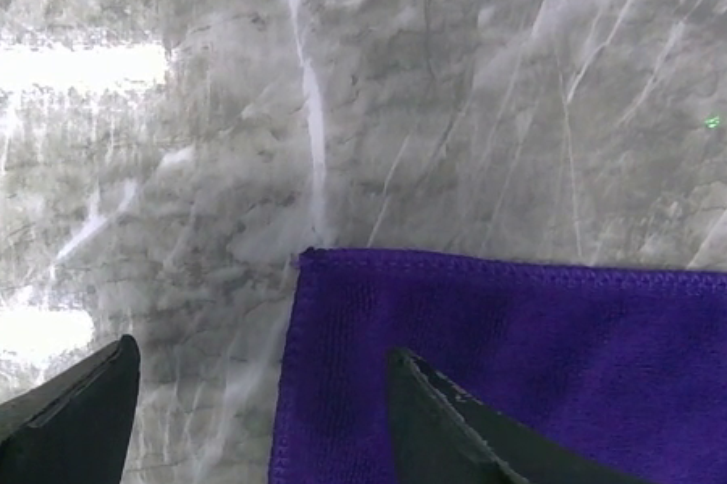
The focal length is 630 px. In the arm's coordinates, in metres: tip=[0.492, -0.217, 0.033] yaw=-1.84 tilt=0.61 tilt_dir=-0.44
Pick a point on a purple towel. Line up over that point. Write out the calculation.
Purple towel: at (666, 375)
Spot straight below the gripper: (256, 335)
Gap right in the picture ≈ 0.114 m
Gap up in the picture ≈ -0.013 m
Picture right, in the arm's axes = (cos(yaw), sin(yaw)) = (cos(-1.84), sin(-1.84)) = (-0.266, -0.964)
Picture up, in the arm's axes = (-sin(yaw), cos(yaw)) = (0.964, -0.266)
Move = gap right * picture right + gap up * picture up = 0.114 * (-0.266, -0.964) + (-0.013) * (0.964, -0.266) = (-0.043, -0.106) m
Goal = tip + move = (0.492, -0.217) + (-0.043, -0.106) = (0.449, -0.323) m
Length of the move = sqrt((-0.043)^2 + (-0.106)^2) = 0.114 m
Lined up before moving (within 0.02 m)? 0.114 >= 0.02, so no
